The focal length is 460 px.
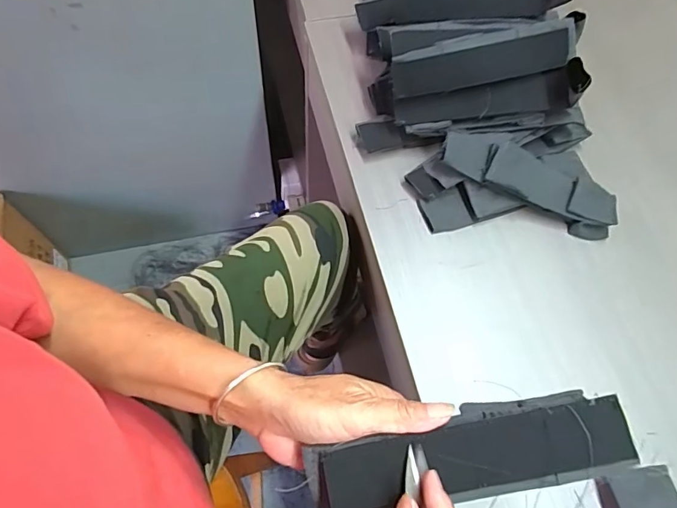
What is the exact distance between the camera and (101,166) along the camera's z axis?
1034mm

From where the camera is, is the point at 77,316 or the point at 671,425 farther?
the point at 671,425

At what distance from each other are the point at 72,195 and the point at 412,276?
926 millimetres

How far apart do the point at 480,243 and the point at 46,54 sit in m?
0.76

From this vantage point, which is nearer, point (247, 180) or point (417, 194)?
point (417, 194)

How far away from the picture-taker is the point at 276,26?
4.439ft

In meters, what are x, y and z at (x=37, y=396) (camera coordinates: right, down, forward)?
(-0.140, 0.066, 0.216)

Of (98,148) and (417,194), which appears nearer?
(417,194)

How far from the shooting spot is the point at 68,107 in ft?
2.88

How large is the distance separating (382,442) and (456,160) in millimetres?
314

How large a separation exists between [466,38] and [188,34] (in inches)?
19.78

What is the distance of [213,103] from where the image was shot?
36.60 inches

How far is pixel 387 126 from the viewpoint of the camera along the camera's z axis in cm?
53.3

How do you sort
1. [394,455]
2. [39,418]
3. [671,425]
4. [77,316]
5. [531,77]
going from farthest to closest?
[531,77] → [671,425] → [77,316] → [394,455] → [39,418]

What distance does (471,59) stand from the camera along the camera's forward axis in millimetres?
481

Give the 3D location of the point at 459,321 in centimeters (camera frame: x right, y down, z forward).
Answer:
(12.3, 6.9, 47.4)

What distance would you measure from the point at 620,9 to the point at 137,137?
0.90 metres

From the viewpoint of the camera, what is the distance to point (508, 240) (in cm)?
50.4

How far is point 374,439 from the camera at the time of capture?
11.12 inches

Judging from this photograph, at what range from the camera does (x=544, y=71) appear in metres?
0.49

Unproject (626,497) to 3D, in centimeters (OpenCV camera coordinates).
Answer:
(23.1, 19.5, 37.3)

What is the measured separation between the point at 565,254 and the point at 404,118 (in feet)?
0.75

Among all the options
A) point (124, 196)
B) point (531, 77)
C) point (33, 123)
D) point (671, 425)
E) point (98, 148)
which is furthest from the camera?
point (124, 196)
